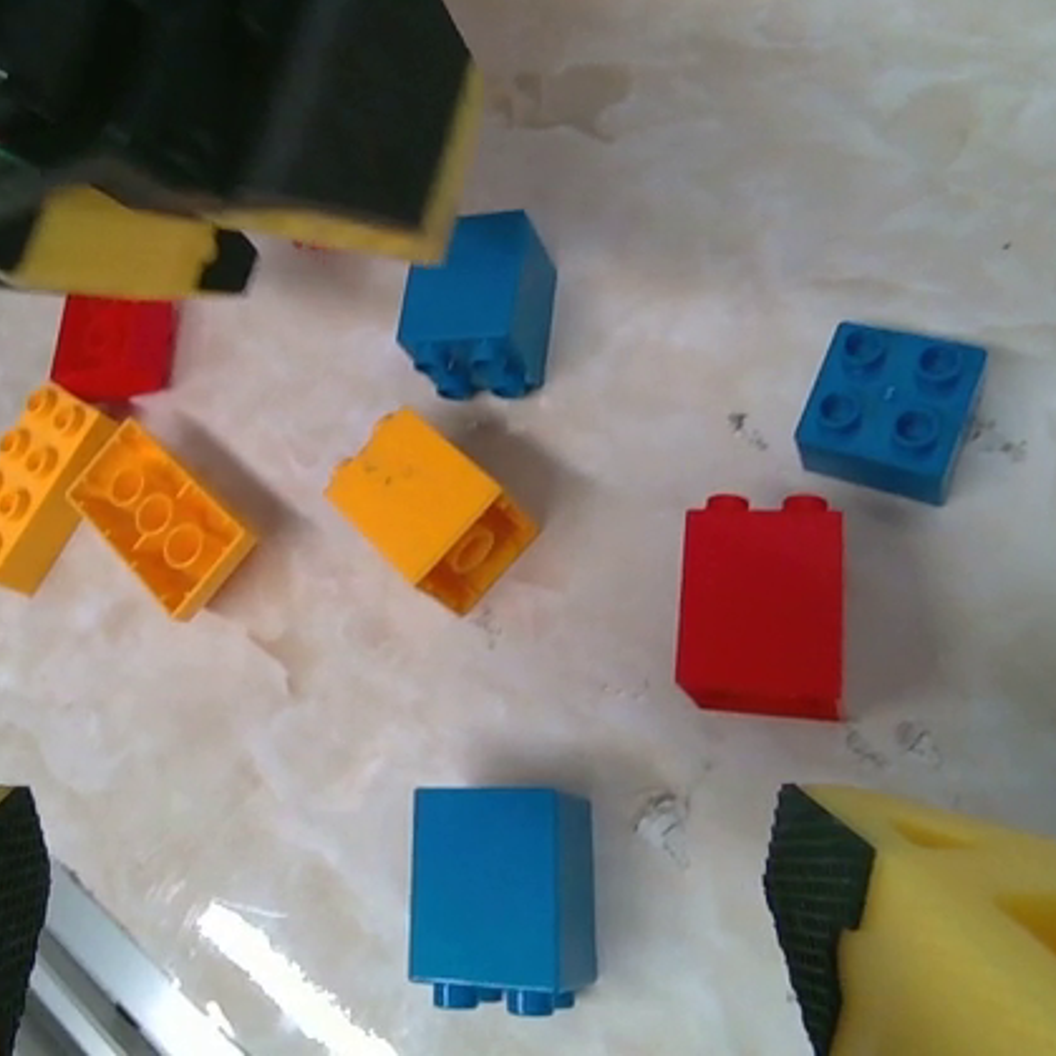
Would lifting the red lego at (764, 570) straight up in the picture leave it on the right side of the image?
a) yes
b) no
a

Which is horizontally closer to the right edge of the image, the yellow brick at (412, 490) or the red lego at (764, 570)?
a) the yellow brick
b) the red lego
b

